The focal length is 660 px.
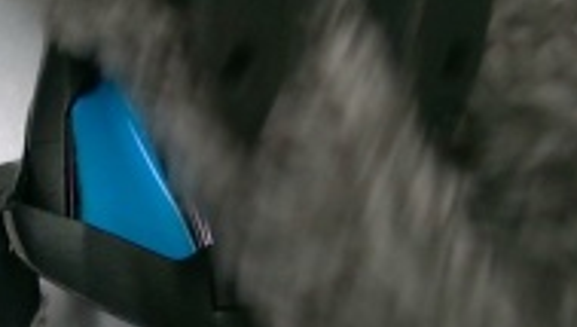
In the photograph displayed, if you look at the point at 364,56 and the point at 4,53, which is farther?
the point at 4,53

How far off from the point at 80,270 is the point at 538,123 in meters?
0.05

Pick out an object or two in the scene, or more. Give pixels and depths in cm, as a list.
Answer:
- grey fuzzy cloth [523,169]: 6.4 cm

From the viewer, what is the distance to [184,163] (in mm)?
61

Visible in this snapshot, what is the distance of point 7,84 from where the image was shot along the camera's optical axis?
0.12 metres

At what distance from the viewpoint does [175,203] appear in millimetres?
70

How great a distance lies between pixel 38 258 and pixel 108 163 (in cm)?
1.4

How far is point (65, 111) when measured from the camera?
0.08 metres

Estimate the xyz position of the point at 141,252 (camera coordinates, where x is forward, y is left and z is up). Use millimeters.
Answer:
(69, 16, -9)

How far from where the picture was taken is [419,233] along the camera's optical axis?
0.186 feet

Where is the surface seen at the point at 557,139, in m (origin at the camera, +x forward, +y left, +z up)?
(0.065, -0.024, 0.002)

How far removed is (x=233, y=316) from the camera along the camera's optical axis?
68 mm

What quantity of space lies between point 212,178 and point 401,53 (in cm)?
1.9

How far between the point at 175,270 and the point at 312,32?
0.03 m

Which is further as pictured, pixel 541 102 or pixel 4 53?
pixel 4 53

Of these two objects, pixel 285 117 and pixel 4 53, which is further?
pixel 4 53

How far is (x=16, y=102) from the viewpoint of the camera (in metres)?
0.12

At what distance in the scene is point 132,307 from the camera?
0.07 m
